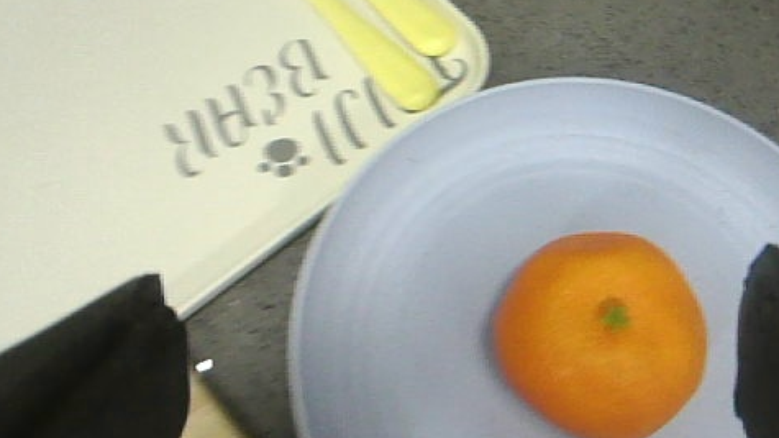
Prompt: Which way, right or left, should you tell someone standing behind the camera and facing the same way to turn so the tray located at (87,22) is straight ahead?
Response: left

Prompt: Which side of the tray located at (87,22) do I nudge, right or left, so it ends up farther from the middle of the image?
Response: right

